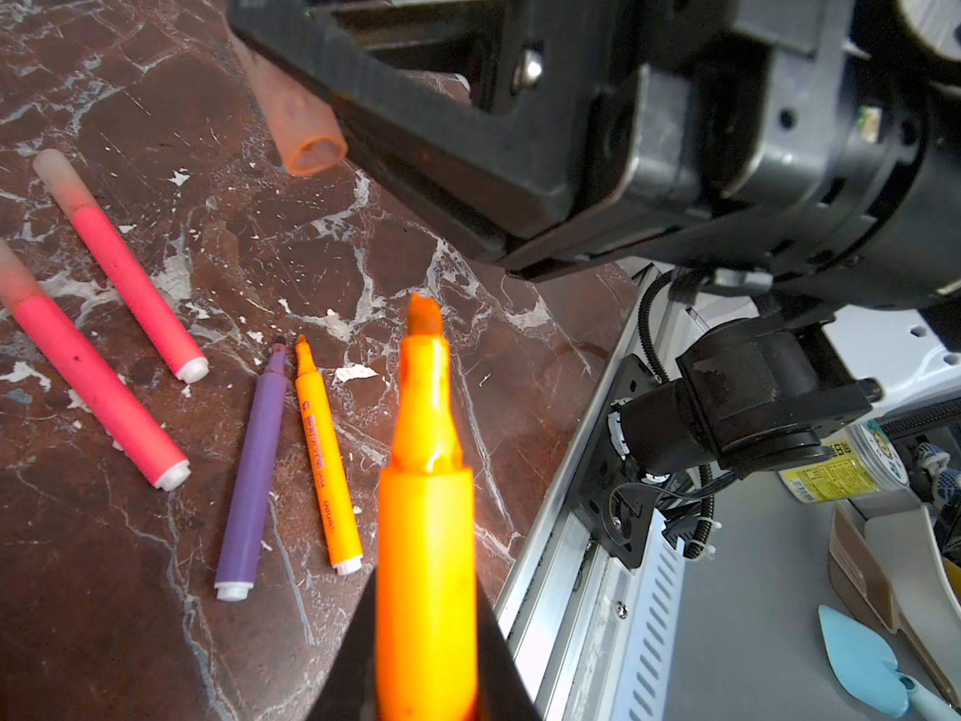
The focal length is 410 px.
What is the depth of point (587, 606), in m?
0.27
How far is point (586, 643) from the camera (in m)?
0.25
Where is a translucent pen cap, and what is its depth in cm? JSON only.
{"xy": [298, 118], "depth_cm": 9.1}
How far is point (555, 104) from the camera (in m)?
0.08
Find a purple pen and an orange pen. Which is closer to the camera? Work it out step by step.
Purple pen: pixel (258, 454), depth ≈ 19.6 cm
Orange pen: pixel (426, 574), depth ≈ 5.6 cm
Comparison: 5.6 < 19.6
Closer to the camera: orange pen
